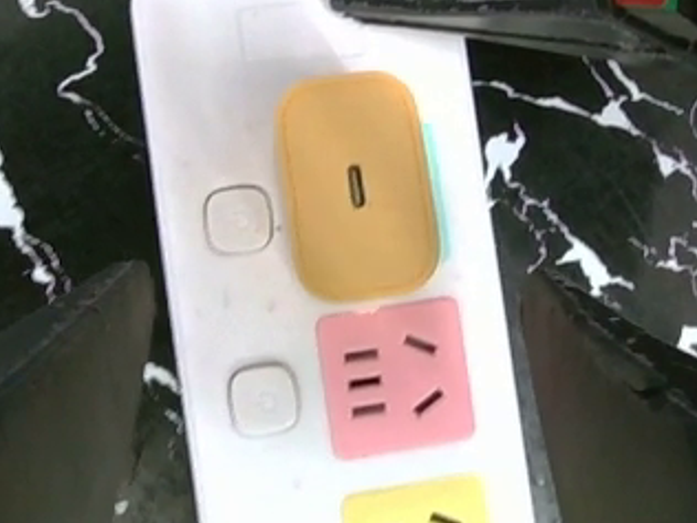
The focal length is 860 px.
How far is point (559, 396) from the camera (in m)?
0.125
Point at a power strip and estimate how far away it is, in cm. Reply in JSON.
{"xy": [340, 336], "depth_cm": 19.9}
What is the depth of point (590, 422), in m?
0.109
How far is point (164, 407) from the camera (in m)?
0.225
